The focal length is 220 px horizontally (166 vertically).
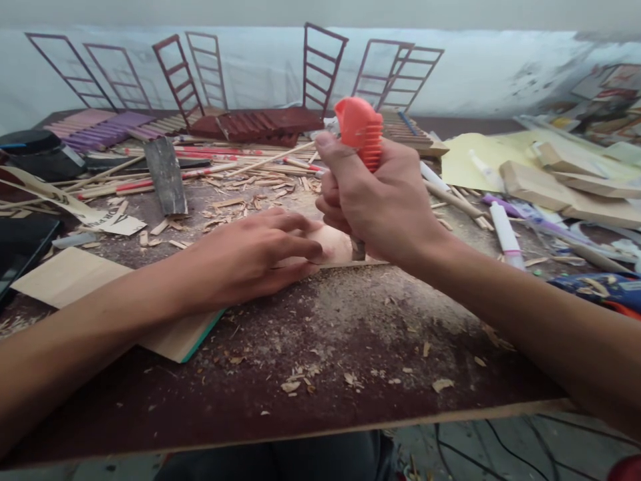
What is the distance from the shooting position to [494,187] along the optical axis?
0.34 m

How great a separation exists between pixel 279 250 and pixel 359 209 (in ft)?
0.20

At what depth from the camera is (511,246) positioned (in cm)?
27.1

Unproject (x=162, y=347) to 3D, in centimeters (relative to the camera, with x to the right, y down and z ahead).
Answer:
(-11.2, 10.1, 14.1)

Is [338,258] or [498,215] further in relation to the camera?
[498,215]

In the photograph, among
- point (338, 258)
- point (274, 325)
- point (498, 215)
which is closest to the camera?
point (274, 325)

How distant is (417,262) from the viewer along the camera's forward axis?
14.3 cm

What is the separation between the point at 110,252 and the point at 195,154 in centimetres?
21.0

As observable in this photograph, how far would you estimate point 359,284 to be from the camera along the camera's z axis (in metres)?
0.22

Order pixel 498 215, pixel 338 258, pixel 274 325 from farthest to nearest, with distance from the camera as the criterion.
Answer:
pixel 498 215
pixel 338 258
pixel 274 325

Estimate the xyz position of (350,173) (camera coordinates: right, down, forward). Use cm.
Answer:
(1.8, -5.4, 13.4)

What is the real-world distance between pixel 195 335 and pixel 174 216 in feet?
0.52

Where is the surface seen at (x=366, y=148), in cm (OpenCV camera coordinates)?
(2.8, -7.6, 14.0)

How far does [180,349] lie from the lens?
143mm

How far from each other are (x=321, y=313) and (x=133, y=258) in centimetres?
19.5

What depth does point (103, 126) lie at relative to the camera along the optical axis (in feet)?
0.99

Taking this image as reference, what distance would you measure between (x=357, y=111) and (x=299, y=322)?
206mm

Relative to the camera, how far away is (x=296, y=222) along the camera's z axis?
0.19 m

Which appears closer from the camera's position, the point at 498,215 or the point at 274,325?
the point at 274,325

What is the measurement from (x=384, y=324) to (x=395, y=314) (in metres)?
0.02

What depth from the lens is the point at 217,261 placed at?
129 millimetres

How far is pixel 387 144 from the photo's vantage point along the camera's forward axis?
0.477ft
